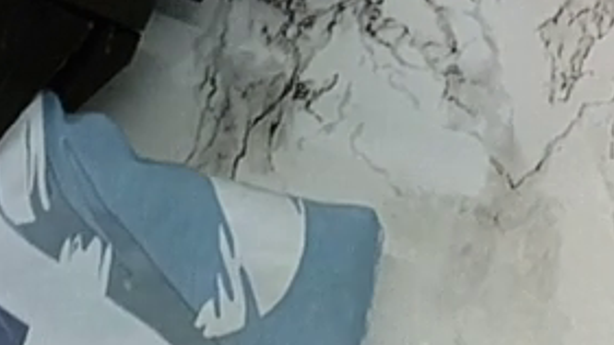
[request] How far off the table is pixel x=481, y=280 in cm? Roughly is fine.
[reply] about 0cm
